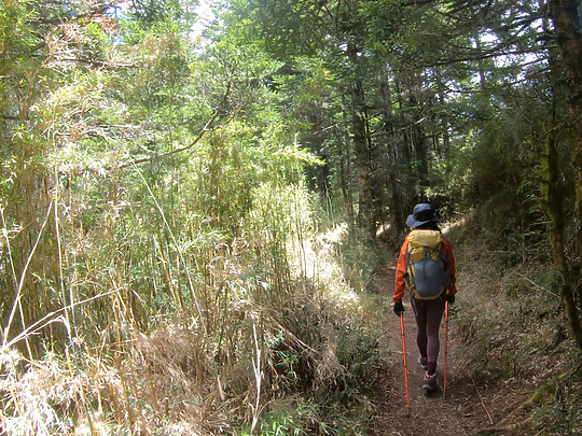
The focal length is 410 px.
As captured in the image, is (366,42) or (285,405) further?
(366,42)

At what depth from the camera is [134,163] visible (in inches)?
122

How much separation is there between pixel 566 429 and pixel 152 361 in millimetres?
2794

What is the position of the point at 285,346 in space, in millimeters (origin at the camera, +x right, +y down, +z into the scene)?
(-52, 1200, 3799)

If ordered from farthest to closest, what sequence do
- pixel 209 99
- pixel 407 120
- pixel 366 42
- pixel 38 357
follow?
pixel 407 120
pixel 366 42
pixel 209 99
pixel 38 357

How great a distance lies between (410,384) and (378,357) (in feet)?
1.37

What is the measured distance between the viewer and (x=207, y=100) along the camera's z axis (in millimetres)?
4728

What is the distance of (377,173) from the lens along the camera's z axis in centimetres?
1325

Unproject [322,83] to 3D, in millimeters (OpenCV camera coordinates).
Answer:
(611, -2561, 7690)

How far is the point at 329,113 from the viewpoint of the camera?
41.5 feet

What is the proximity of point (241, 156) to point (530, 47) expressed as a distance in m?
3.27

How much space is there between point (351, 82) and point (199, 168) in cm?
743

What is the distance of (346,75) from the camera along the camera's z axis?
9739mm

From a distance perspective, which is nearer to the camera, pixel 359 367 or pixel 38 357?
pixel 38 357

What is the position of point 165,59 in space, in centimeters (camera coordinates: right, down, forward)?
(-117, -148, 382)

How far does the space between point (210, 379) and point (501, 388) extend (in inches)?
107

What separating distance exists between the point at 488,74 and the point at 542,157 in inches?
100

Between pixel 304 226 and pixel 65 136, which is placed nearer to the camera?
pixel 65 136

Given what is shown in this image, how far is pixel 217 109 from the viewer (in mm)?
4654

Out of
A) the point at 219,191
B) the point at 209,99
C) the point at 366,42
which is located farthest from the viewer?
the point at 366,42

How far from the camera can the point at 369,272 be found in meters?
8.50

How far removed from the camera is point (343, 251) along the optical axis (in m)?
8.45

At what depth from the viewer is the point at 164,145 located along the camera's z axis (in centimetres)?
379
